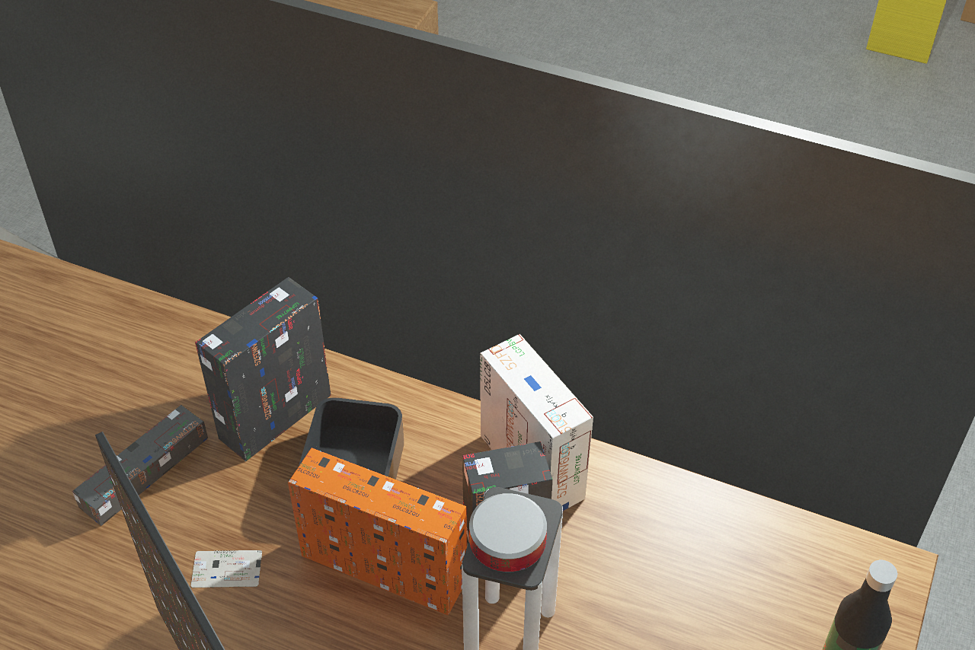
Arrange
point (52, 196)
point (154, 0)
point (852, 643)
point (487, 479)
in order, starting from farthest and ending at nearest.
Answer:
point (52, 196)
point (154, 0)
point (487, 479)
point (852, 643)

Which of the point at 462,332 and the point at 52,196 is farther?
the point at 52,196

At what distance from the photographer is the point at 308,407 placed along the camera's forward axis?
186.7cm

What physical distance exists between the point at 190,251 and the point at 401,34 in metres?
0.769

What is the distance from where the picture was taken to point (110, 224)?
8.151 feet

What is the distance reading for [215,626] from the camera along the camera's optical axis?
1.648 metres

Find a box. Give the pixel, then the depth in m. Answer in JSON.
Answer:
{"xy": [535, 415], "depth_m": 1.647}

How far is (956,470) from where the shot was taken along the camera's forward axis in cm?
267.9

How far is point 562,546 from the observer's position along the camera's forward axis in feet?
5.667

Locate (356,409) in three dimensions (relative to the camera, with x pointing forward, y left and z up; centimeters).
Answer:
(182.4, 18.2, -11.7)

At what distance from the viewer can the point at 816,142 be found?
1.708m

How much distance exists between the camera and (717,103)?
3477 millimetres

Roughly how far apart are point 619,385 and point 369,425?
1.744 ft

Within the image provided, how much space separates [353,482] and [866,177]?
76.6cm

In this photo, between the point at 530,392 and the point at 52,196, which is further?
the point at 52,196

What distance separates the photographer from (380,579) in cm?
166.8

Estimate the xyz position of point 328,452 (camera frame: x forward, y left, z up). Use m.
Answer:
(1.826, 0.220, -0.177)

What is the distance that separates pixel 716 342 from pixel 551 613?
58.3 cm
